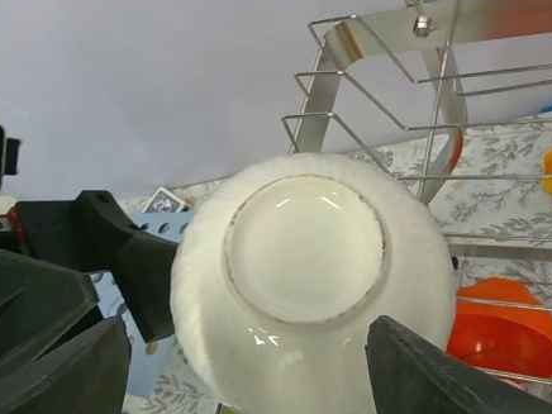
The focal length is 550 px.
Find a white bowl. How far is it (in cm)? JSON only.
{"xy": [313, 252], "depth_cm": 17.8}
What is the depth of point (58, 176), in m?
0.830
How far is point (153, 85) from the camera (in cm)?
61.9
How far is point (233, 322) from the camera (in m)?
0.188
